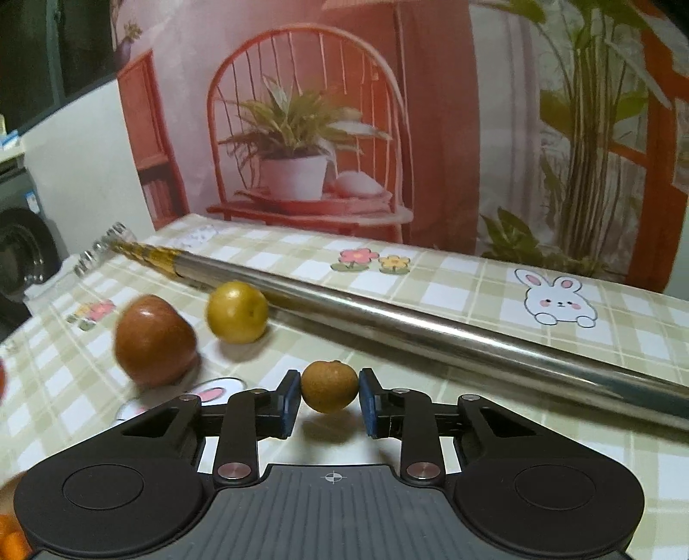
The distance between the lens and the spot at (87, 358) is 9.4 inches.
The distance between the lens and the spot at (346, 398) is 5.2 inches.
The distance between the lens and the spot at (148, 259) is 14.7 inches.
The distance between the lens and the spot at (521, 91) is 12.5 inches.
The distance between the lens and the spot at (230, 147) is 22.8 inches.
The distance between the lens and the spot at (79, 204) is 41.5 inches.
